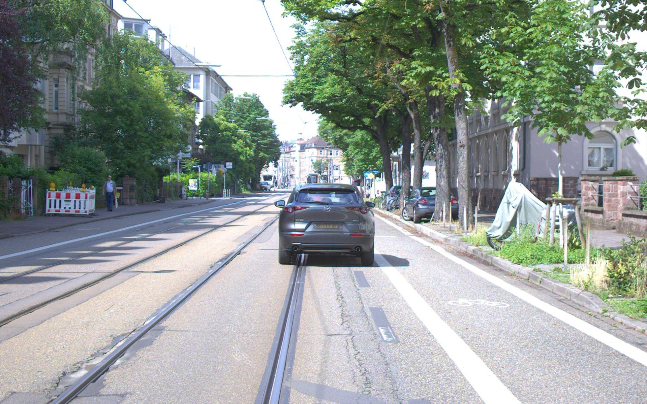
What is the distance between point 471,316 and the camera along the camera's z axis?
45.4 ft

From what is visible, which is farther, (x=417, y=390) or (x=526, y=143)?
(x=526, y=143)

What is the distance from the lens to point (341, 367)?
387 inches

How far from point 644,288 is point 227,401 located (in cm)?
875

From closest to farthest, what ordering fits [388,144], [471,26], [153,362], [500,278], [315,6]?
[153,362] → [500,278] → [471,26] → [315,6] → [388,144]

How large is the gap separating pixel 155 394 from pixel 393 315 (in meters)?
5.55

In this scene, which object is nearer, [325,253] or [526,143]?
[325,253]

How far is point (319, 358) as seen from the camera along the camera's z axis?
33.5ft

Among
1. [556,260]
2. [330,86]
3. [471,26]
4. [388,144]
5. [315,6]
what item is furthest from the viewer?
[388,144]

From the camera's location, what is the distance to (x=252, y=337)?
11485 mm

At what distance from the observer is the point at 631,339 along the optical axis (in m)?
12.2

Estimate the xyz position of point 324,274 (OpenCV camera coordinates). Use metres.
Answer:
(0.05, 1.29, 19.64)

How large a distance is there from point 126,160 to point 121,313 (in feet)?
196

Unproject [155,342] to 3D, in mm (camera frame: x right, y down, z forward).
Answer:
(-1586, 1371, 11032)

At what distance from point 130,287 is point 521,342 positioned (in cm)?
712

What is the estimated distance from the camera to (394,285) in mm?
17586

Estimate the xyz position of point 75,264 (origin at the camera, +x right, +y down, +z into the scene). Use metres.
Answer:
(-4.47, 1.21, 21.02)

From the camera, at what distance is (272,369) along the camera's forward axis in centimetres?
952

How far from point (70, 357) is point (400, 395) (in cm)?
323

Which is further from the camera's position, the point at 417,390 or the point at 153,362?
the point at 153,362

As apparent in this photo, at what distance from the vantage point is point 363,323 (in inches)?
505

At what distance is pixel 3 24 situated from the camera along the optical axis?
1269 inches

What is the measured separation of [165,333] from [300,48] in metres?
47.3
